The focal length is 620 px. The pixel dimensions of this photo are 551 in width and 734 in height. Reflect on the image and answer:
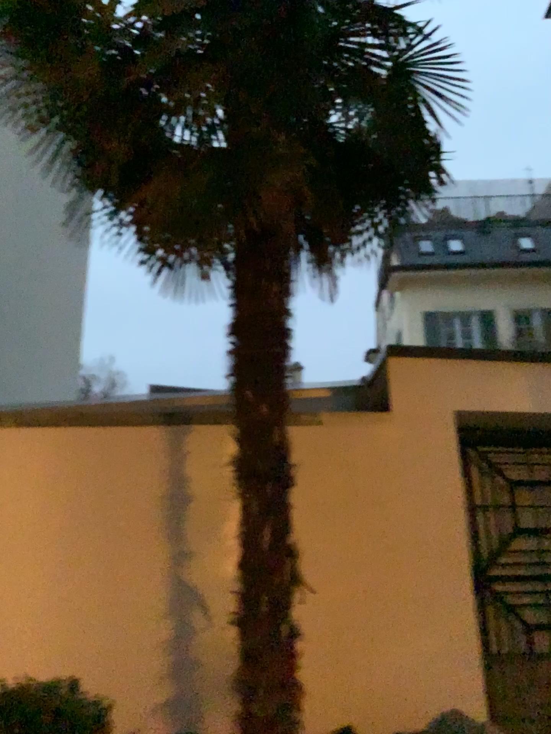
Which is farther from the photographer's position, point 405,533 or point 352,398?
point 352,398

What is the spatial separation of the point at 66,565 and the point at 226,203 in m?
2.23

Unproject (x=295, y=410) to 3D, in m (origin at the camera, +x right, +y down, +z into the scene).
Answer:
(0.11, 0.27, 3.33)

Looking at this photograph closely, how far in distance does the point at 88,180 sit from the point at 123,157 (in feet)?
1.67

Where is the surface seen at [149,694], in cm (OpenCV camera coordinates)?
(-67, 179, 329)

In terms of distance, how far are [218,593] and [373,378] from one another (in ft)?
5.42

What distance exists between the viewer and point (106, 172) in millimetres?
3365

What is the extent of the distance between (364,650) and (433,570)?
2.01 feet

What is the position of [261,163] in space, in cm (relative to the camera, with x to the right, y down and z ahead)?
(-6, -94, 295)

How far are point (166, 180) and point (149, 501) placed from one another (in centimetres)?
186

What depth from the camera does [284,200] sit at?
316cm

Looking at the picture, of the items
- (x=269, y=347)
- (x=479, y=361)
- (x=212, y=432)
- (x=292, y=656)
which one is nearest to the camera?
(x=292, y=656)

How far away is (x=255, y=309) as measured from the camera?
3311 mm

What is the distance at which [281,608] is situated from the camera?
288 centimetres

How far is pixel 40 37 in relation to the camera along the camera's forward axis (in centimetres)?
363

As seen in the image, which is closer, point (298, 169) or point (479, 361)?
point (298, 169)

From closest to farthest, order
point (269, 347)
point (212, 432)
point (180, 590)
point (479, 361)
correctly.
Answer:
point (269, 347) < point (180, 590) < point (212, 432) < point (479, 361)

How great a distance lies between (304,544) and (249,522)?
2.64 feet

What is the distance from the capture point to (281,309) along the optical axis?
130 inches

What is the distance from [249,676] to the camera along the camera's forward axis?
2.79 meters

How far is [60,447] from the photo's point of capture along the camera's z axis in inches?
148

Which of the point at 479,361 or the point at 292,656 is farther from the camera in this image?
the point at 479,361

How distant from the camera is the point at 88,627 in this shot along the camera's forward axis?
339 cm
